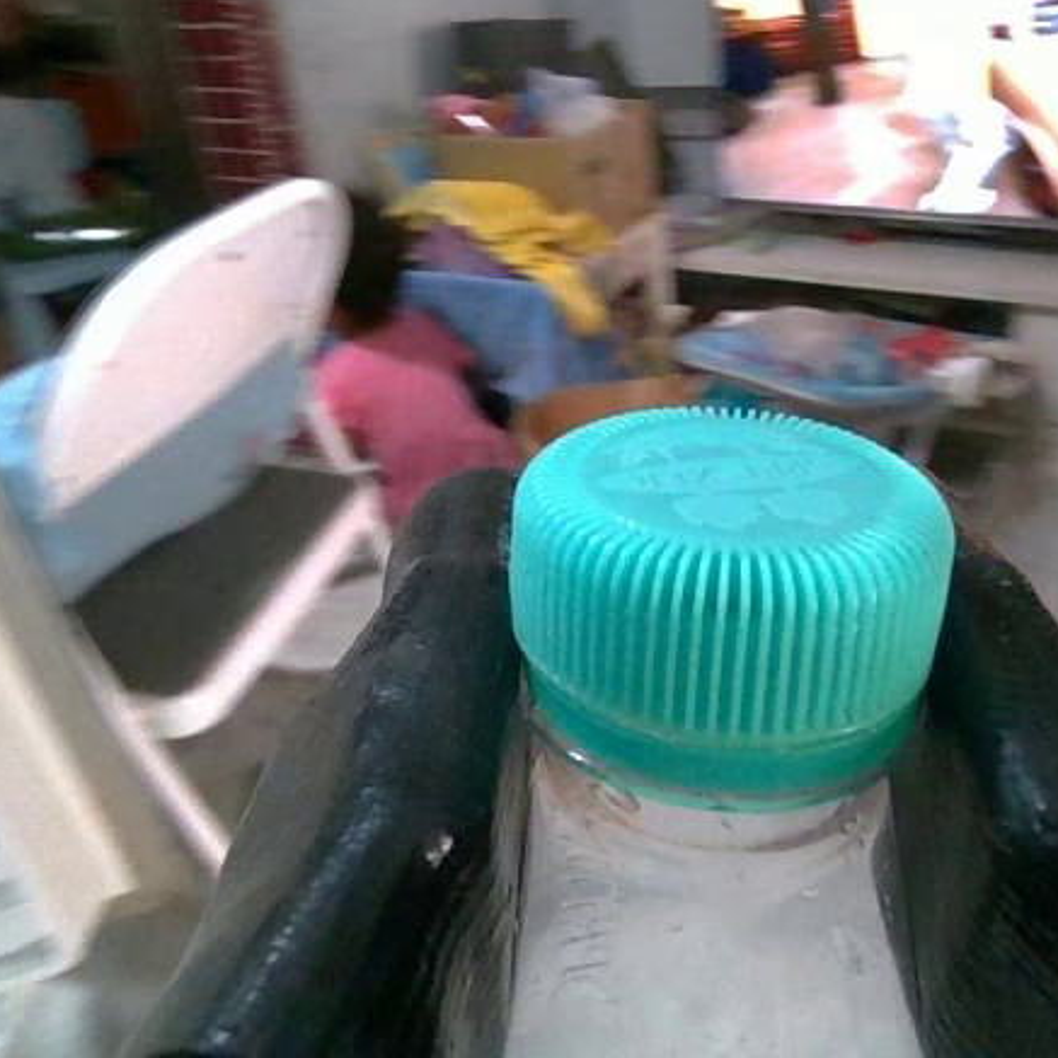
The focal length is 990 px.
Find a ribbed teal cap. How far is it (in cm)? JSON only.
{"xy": [729, 584], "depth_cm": 6.1}
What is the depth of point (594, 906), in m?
0.076
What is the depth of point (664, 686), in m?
0.063
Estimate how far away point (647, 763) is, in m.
0.066
